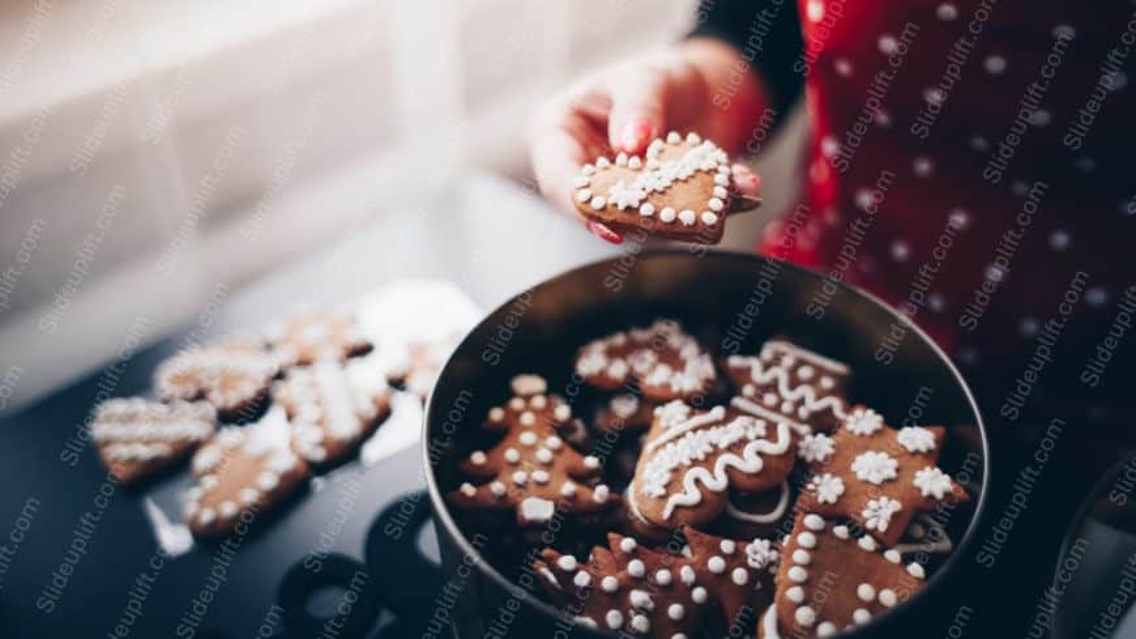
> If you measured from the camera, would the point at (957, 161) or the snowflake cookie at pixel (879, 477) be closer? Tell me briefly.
The snowflake cookie at pixel (879, 477) sits closer.
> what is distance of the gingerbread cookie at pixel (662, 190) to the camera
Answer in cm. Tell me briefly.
It's roughly 54.5 centimeters from the lens.
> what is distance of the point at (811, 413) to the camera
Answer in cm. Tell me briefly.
Somewhere near 57.2 centimeters.
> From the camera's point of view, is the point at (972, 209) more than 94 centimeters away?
no
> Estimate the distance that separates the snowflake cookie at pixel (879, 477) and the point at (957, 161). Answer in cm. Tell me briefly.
About 20.0 centimeters, straight-line.
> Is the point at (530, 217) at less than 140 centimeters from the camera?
yes
